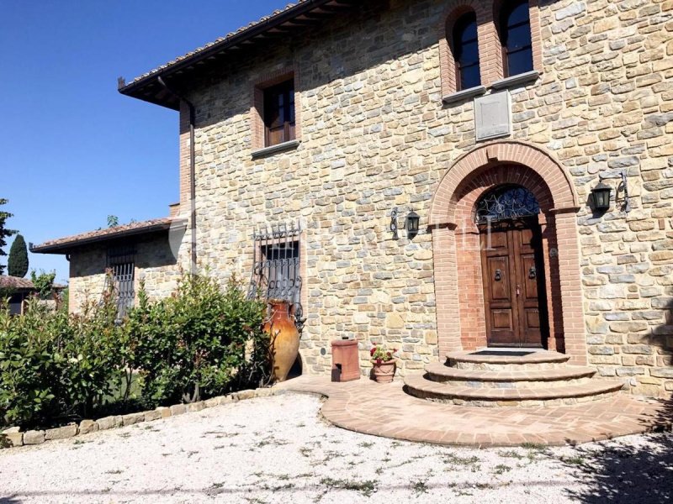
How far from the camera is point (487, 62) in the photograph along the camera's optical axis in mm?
7367

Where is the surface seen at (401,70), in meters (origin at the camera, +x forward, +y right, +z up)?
(8.20, 1.04, 2.88)

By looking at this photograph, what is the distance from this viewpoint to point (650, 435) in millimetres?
4621

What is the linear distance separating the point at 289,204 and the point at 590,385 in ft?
18.9

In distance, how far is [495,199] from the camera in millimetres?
7648

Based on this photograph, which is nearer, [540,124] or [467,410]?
[467,410]

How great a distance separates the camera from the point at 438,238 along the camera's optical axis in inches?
300

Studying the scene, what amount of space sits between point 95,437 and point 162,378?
1.21m

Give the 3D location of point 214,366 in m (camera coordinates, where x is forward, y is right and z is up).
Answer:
(7.13, -1.69, -1.59)

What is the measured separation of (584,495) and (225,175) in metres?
8.87

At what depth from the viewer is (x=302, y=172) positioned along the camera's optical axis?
940 centimetres

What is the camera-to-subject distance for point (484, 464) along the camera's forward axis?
404cm

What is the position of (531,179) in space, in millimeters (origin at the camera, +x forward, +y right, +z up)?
(7121, 2688, 1004)

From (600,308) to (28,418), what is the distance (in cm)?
664

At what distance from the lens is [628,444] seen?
4.37 meters

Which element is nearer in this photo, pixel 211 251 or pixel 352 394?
pixel 352 394

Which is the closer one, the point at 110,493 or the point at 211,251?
the point at 110,493

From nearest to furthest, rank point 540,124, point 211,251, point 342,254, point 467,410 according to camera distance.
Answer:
point 467,410, point 540,124, point 342,254, point 211,251

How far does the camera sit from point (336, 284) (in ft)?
28.9

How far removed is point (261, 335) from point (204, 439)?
9.57ft

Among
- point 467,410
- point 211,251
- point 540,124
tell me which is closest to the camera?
point 467,410

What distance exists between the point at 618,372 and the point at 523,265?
73.1 inches

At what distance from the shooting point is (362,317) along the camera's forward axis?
8.45 m
